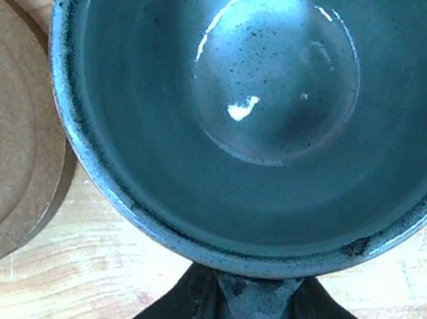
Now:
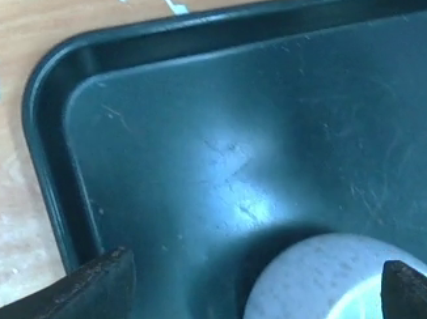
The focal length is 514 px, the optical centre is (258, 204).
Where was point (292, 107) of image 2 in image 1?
out of view
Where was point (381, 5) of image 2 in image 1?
out of view
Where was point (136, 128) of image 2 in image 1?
out of view
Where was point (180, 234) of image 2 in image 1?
out of view
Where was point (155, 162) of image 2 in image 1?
out of view
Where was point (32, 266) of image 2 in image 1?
out of view
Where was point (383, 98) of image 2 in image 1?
out of view
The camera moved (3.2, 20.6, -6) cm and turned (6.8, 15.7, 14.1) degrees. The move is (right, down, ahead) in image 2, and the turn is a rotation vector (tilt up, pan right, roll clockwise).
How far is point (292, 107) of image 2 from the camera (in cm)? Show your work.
Match in image 1: out of view, so can't triangulate
Depth by eye ≈ 27.8 cm
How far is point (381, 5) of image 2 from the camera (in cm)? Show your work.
Match in image 1: out of view, so can't triangulate
Depth by eye ≈ 27.9 cm
